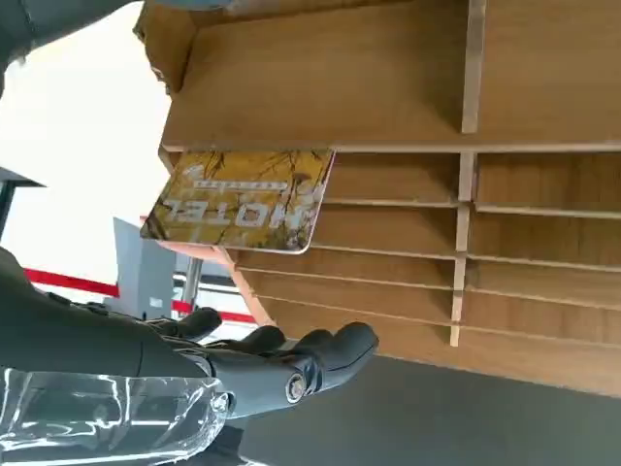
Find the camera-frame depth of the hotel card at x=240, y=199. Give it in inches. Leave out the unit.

5

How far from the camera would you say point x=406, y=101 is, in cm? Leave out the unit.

12

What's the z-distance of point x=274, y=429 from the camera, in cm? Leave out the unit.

31

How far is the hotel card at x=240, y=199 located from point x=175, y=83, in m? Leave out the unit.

0.06

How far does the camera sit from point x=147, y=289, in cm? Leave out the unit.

140

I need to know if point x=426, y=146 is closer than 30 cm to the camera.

Yes

